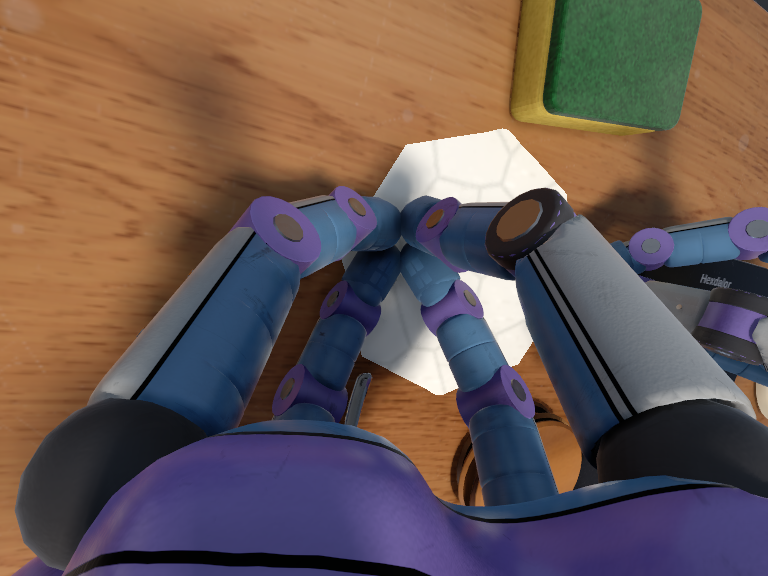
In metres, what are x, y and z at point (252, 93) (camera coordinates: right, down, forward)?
(-0.056, -0.082, 0.161)

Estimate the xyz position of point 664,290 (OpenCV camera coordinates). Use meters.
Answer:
(0.117, 0.001, 0.159)

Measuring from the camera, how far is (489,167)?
212 mm

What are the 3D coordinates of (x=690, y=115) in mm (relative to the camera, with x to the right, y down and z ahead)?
(211, -119, 262)

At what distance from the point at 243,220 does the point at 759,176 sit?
1.340 feet

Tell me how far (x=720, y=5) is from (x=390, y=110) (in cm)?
24.6

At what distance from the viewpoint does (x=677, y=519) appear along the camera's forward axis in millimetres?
39

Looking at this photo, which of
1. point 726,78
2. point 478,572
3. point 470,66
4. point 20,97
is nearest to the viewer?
point 478,572

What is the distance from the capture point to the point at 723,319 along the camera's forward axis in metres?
0.135

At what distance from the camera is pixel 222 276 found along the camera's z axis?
0.076 m

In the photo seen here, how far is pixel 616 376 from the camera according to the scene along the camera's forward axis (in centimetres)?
5.7

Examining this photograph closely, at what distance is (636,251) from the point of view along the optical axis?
20.1cm

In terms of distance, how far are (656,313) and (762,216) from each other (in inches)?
7.02

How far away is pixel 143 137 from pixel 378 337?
0.141 meters

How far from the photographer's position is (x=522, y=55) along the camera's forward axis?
19.6cm

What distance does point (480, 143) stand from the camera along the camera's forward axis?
20.7cm

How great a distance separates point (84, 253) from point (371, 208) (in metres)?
0.117

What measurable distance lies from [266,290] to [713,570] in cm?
7.5

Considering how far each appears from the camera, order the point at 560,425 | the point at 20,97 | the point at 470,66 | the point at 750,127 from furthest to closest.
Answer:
the point at 750,127 > the point at 560,425 > the point at 470,66 > the point at 20,97

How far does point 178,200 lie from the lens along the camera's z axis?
0.527ft

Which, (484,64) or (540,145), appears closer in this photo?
(484,64)

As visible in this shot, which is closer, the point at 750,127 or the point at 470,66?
the point at 470,66

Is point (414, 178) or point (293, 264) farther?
point (414, 178)
